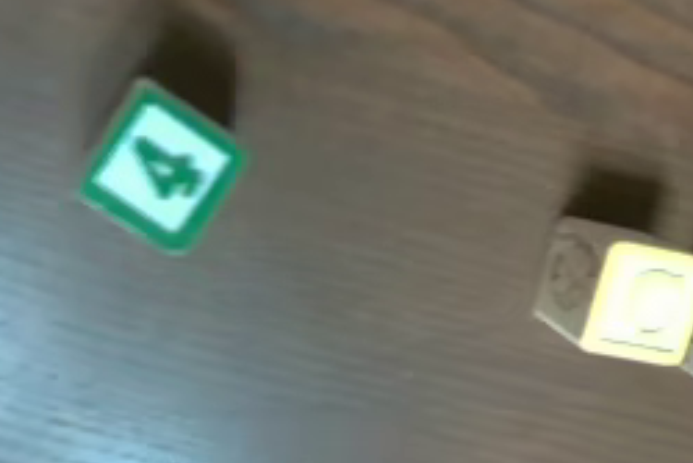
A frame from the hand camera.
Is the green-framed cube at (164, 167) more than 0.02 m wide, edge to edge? Yes
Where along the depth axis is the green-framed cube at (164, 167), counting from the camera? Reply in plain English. The distance between the lens and the green-framed cube at (164, 167) is 0.210 m.
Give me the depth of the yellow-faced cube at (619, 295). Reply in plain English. From the lens, the yellow-faced cube at (619, 295) is about 0.232 m away.
